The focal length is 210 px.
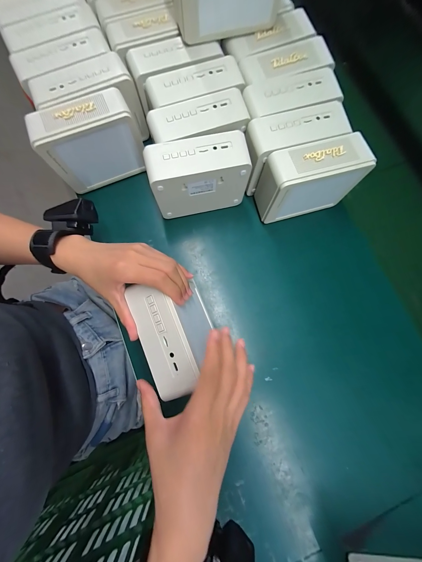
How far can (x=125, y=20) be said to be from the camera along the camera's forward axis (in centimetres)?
30.5

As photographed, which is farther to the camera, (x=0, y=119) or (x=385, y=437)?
(x=0, y=119)

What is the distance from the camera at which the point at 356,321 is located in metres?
0.395

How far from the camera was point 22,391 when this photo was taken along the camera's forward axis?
0.633 feet

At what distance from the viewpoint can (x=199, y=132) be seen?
27.8cm

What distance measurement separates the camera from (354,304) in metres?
0.402

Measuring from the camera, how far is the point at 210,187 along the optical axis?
30.4 centimetres

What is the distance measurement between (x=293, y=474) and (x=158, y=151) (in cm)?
48.0

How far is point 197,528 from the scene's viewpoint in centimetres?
16.9

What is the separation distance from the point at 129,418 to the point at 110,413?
6.9 cm

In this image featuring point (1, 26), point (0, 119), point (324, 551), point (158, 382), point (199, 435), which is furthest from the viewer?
point (0, 119)

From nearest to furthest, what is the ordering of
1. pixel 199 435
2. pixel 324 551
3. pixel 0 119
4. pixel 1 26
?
pixel 199 435 < pixel 324 551 < pixel 1 26 < pixel 0 119

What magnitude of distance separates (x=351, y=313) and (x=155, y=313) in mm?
379

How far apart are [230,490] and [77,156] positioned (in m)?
0.526

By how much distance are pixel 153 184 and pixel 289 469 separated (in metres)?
0.435

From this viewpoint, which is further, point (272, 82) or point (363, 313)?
point (363, 313)

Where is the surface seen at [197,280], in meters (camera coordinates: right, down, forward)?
(-0.023, -0.001, 0.347)

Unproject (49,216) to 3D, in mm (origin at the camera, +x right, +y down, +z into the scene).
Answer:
(-218, -87, 279)

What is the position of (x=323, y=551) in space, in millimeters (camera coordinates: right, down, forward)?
(149, 360, 271)

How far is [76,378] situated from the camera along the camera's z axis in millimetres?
301

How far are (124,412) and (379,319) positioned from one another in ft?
1.683

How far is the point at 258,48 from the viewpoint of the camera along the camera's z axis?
30.8cm

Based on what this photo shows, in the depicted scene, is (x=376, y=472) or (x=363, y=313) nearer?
(x=376, y=472)
